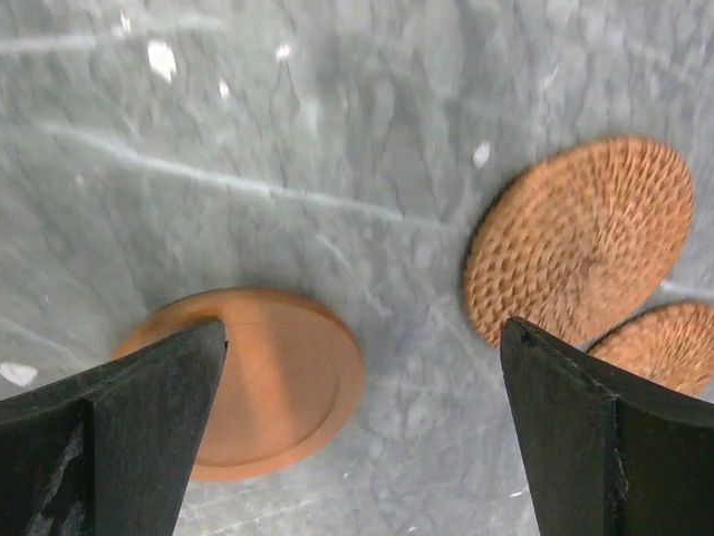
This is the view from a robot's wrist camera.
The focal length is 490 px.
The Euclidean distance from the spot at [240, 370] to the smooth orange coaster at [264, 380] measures 0.9 centimetres.
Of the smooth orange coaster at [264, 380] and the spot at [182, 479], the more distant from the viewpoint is the smooth orange coaster at [264, 380].
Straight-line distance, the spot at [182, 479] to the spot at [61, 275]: 6.6 centimetres.
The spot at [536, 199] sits 16.1 centimetres from the camera.
